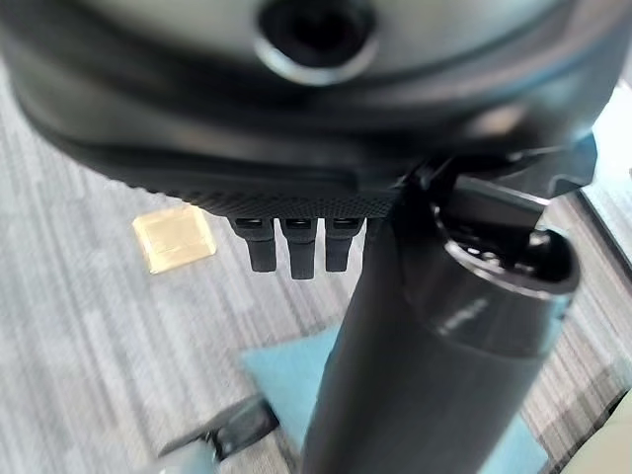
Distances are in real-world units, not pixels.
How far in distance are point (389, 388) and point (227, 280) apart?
2.105 feet

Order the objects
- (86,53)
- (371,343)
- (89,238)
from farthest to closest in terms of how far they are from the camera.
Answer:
(89,238), (371,343), (86,53)

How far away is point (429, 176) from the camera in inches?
2.39

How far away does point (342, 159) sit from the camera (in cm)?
5.6

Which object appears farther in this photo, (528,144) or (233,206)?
(233,206)

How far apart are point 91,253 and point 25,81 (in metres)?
0.737

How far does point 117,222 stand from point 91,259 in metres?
0.090

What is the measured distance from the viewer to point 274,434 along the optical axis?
0.593m

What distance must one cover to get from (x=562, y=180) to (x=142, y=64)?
0.258 ft

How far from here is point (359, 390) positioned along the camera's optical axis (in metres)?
0.073

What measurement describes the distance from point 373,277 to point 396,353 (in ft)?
0.055

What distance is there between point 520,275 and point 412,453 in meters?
0.048

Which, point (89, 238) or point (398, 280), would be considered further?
point (89, 238)

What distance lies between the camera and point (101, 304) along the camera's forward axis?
60.8 cm

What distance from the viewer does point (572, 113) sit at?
0.164 ft

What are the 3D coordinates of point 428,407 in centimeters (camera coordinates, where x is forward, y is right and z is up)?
(6.4, 2.1, -3.4)

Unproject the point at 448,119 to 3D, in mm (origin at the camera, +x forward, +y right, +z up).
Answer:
(49, 19, 21)

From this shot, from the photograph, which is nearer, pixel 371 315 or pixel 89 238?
pixel 371 315

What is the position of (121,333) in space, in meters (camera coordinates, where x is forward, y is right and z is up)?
(0.599, -0.417, -0.169)

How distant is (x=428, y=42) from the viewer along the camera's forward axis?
0.042 metres

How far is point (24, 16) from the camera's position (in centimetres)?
4.0

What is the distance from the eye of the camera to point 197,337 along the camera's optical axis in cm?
61.8

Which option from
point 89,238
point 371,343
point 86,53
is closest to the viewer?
point 86,53
